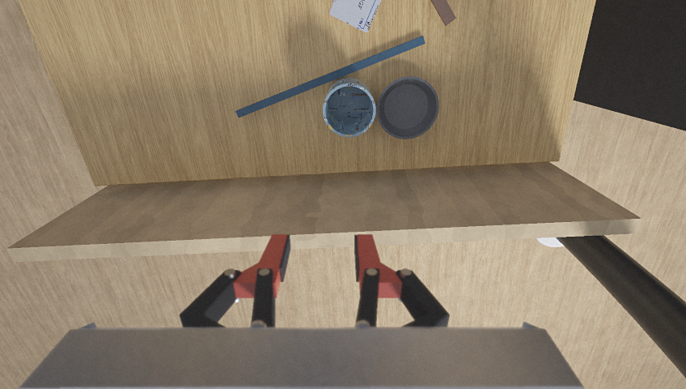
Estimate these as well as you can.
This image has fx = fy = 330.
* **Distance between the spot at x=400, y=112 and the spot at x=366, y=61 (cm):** 8.2
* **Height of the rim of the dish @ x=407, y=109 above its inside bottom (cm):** 1.4
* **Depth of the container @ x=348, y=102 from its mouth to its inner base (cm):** 5.9
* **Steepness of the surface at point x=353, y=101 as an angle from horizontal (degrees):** 0
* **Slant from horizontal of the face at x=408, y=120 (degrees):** 0
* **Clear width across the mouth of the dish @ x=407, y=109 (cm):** 7.8
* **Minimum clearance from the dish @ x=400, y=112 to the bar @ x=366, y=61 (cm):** 3.0
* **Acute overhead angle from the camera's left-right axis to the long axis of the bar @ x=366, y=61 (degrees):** 21
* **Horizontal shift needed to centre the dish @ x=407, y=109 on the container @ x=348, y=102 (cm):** 8.0
